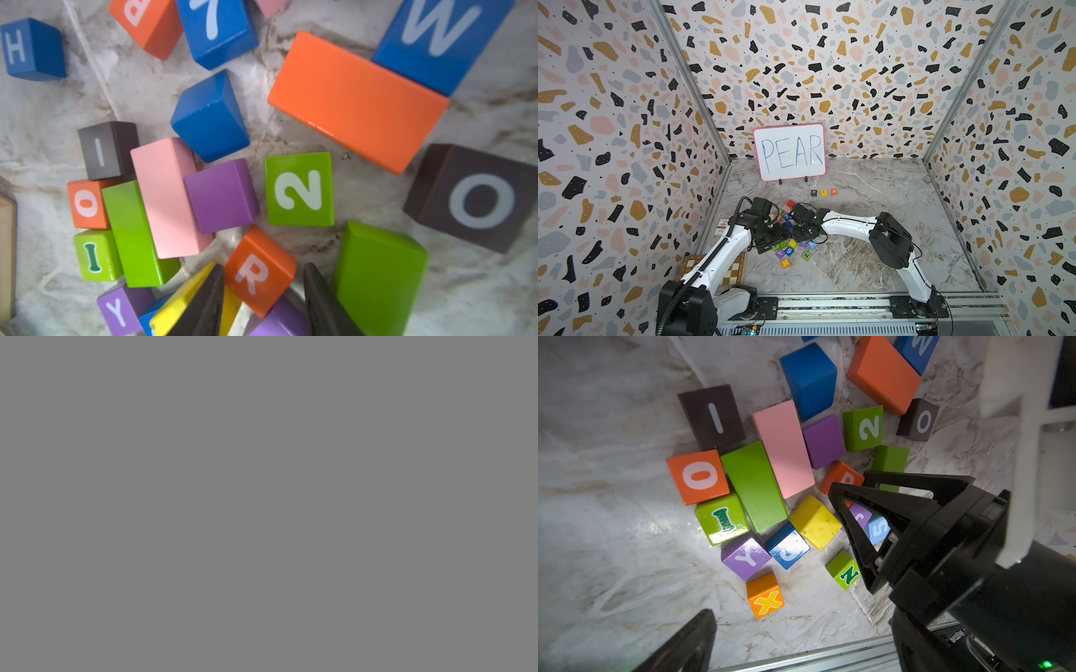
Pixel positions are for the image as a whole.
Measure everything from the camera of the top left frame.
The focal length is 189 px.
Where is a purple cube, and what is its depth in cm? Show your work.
Location: (221, 195)
Endpoints: (213, 167), (231, 227)
Span in pixels = √((231 − 213)² + (227 − 167)²) = 63 px
Real span ≈ 2.9 cm
Distance from the camera = focal length × real span ÷ span in pixels = 189 × 2.9 ÷ 63 = 8.7 cm
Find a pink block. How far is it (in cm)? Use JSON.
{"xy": [168, 197], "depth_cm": 10.1}
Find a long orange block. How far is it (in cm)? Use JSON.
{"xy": [358, 101], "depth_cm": 7.2}
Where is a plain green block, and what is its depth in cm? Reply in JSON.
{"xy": [378, 279], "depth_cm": 7.7}
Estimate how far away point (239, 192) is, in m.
0.089
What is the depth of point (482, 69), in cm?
7.3
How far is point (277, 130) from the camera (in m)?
0.096
